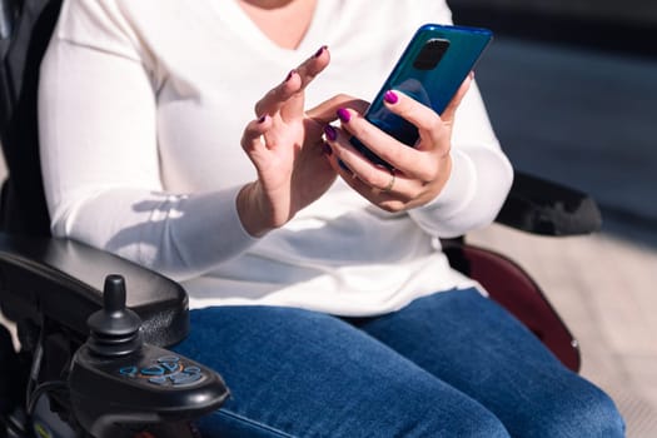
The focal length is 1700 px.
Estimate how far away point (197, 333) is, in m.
1.726
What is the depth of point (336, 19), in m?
1.864
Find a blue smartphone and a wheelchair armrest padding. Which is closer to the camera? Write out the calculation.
Blue smartphone: at (427, 76), depth: about 158.1 cm
Wheelchair armrest padding: at (548, 208), depth: about 194.2 cm
Depths: 158.1 < 194.2
Answer: blue smartphone
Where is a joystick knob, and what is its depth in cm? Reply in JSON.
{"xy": [114, 323], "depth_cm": 142.1}
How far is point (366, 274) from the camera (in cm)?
186.6
